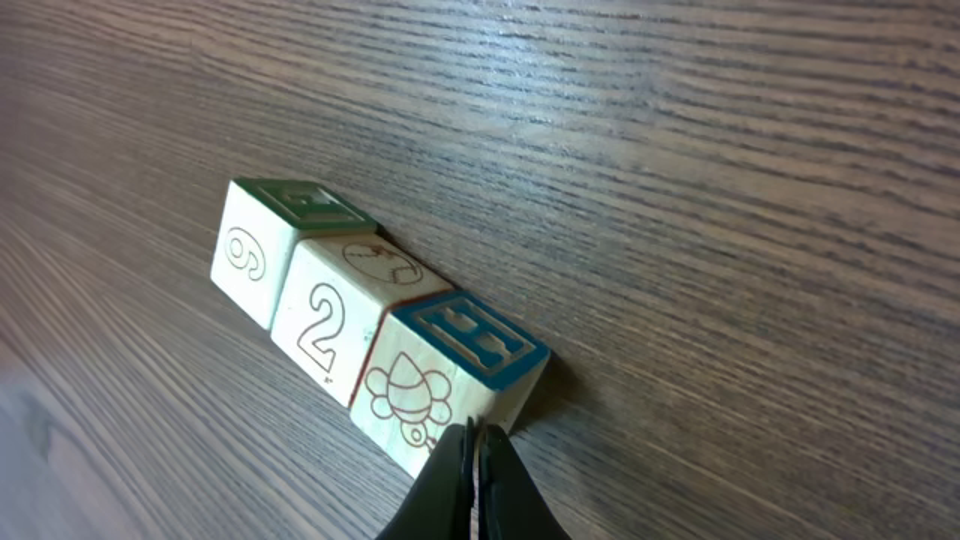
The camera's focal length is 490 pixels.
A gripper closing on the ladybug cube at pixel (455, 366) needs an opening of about 35 millimetres.
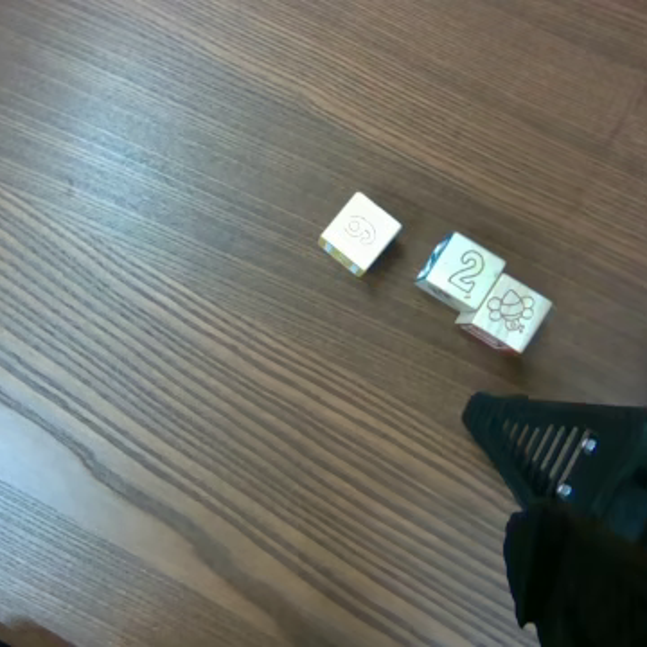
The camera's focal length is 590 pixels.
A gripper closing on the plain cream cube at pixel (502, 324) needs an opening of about 28 millimetres.
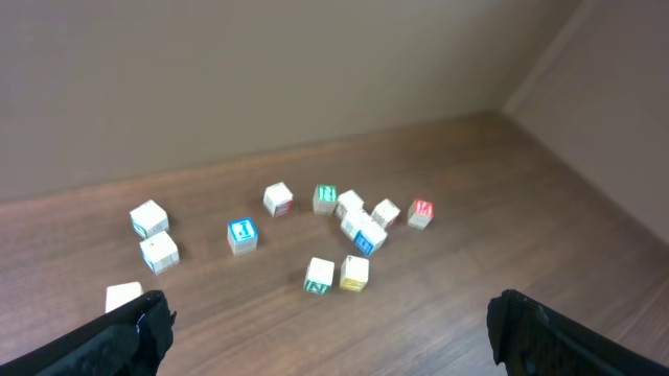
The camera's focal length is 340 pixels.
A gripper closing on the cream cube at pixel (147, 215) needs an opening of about 41 millimetres.
